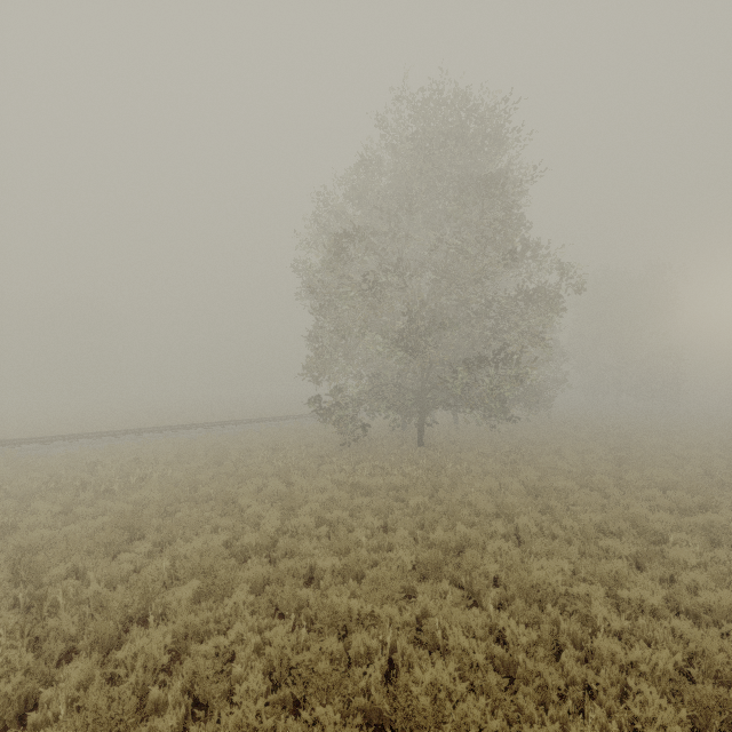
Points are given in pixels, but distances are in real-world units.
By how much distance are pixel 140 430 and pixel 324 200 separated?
62.3 ft

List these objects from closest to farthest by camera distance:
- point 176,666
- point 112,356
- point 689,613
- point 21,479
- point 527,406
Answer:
point 176,666 → point 689,613 → point 21,479 → point 527,406 → point 112,356

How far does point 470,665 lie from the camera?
16.7ft

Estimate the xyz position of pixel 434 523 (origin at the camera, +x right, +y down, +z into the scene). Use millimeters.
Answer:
(1840, 4253, 9898)

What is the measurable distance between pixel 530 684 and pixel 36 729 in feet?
19.6

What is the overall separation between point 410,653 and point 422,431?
48.4 ft

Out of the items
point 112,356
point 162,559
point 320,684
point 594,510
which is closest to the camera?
point 320,684

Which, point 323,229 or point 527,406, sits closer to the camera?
point 323,229

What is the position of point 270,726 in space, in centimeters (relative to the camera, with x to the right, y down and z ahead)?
(-104, 391, 397)

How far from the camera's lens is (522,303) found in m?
28.2

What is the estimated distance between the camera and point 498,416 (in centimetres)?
2045

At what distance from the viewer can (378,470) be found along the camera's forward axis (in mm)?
14859

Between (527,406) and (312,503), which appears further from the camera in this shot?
(527,406)

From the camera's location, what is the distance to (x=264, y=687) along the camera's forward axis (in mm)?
4645

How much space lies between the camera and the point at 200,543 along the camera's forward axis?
322 inches

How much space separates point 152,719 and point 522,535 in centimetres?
834

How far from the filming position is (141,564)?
8109 mm

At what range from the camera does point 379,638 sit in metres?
5.59

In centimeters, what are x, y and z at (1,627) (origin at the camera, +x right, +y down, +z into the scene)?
(-569, 408, 572)
